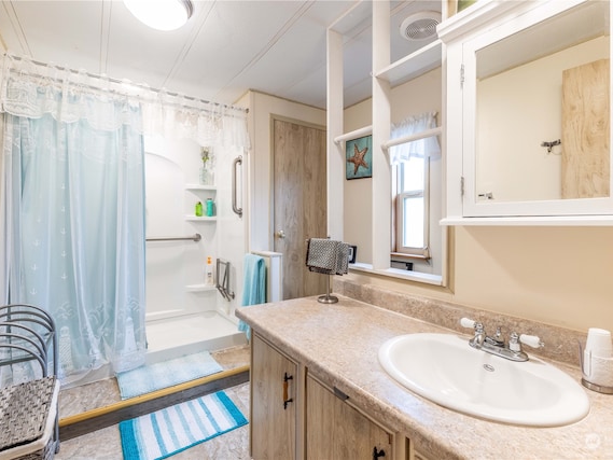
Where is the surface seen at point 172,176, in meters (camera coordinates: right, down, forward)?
(-1.42, -0.58, 3.21)

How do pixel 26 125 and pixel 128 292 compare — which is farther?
pixel 128 292

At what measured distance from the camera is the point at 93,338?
6.83 feet

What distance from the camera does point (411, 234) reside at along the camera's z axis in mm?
2221

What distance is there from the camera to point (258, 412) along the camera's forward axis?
4.23 ft

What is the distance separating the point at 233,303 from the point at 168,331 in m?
0.64

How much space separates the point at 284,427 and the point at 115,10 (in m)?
2.10

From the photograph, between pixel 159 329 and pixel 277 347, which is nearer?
pixel 277 347

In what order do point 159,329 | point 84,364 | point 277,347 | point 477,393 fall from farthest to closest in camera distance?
point 159,329 > point 84,364 > point 277,347 > point 477,393

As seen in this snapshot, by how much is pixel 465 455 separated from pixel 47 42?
2.73 meters

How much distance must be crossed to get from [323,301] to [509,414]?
913mm

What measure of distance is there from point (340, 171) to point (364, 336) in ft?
3.06

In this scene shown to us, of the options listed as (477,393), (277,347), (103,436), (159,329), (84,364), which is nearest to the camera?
(477,393)

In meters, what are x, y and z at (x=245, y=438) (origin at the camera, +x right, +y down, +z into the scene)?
(-0.33, 1.13, 1.61)

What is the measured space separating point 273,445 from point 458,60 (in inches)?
61.3

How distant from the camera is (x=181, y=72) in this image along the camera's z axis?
220 cm

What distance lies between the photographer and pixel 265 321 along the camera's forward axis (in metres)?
1.17

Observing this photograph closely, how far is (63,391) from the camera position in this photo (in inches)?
78.5

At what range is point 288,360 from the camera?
106cm

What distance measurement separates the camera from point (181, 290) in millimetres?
3255

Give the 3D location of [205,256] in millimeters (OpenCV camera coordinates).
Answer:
(-1140, 306, 3385)

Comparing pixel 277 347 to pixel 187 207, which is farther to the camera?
pixel 187 207

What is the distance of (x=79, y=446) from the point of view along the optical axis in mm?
1581
